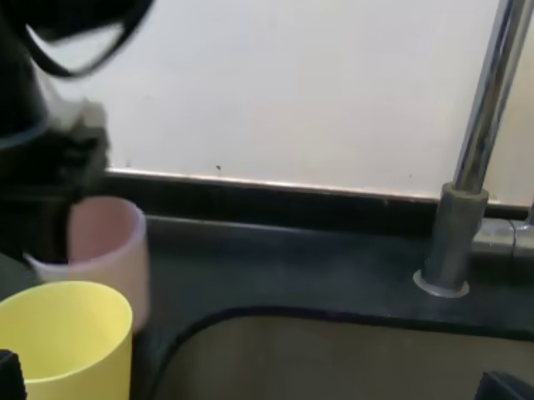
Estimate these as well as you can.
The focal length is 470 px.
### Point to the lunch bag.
lunch bag not visible

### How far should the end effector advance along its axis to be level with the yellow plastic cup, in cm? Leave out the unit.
12.1

